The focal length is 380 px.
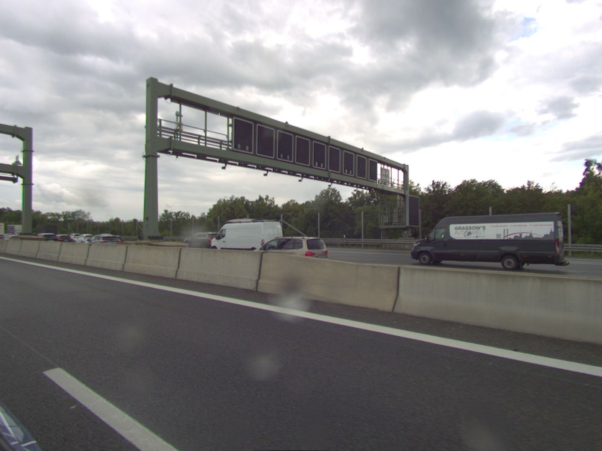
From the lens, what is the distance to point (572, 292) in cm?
508

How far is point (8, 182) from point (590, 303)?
3736 cm

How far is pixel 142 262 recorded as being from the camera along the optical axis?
1248 cm

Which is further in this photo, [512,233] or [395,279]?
[512,233]

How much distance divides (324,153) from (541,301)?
22965 millimetres

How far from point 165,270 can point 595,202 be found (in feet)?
210

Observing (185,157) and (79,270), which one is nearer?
(79,270)

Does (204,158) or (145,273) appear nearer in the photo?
(145,273)

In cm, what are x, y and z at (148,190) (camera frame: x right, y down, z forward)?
(-692, -155, 1698)

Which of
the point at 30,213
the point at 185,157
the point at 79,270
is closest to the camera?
the point at 79,270

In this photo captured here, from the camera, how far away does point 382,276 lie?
688 centimetres

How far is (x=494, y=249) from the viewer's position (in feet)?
60.1

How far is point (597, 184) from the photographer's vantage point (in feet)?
196

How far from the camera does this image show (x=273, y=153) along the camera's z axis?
23.2 metres

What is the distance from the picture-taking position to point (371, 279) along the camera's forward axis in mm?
7067

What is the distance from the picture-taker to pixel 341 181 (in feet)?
94.3

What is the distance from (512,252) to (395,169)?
66.2 ft

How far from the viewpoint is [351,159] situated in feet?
98.6

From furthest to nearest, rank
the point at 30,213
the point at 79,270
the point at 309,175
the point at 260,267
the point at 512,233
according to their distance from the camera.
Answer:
the point at 30,213, the point at 309,175, the point at 512,233, the point at 79,270, the point at 260,267

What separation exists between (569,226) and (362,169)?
1683 centimetres

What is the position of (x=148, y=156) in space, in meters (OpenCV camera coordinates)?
(-6.94, -3.08, 16.98)

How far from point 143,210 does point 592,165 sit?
225ft

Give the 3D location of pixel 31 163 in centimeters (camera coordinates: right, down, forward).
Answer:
(-2193, -491, 3026)
